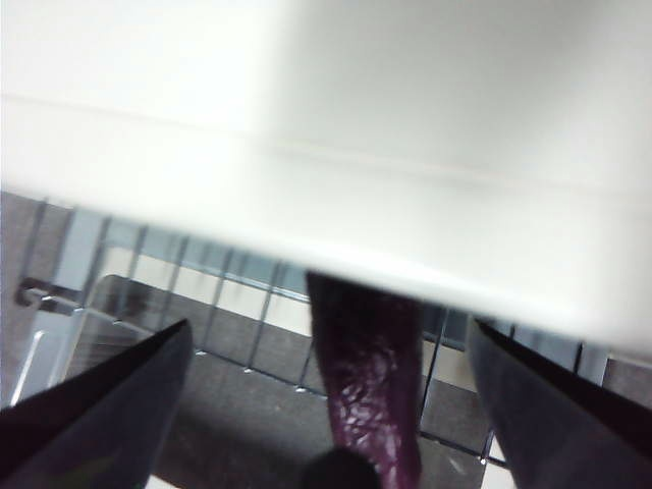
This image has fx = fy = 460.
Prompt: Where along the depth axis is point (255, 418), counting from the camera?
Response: around 265 mm

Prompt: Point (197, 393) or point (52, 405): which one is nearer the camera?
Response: point (52, 405)

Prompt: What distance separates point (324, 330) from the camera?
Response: around 129 mm

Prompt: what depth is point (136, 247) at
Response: around 301 mm

